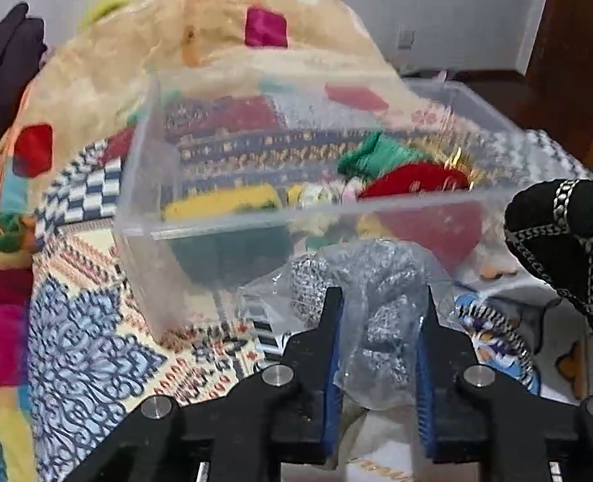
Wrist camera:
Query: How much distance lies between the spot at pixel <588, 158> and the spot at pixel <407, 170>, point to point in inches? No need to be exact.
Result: 52 inches
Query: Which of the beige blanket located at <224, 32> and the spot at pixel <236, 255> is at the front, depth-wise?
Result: the spot at pixel <236, 255>
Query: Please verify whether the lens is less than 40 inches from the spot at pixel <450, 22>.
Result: no
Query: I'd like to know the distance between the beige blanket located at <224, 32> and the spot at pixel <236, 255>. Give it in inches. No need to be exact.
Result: 24 inches
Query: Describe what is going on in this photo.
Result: A black gripper with blue on the inner sides of its jaws is at a crinkled clear plastic bag with silvery-grey contents. Behind it, a clear plastic container holding several colourful items sits on a patterned fabric surface. A peach-coloured cloth with colourful patches is bunched up in the background.
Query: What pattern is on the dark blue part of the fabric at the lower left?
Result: A swirling, floral-looking pattern
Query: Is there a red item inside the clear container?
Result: Yes, there is a red item inside it.
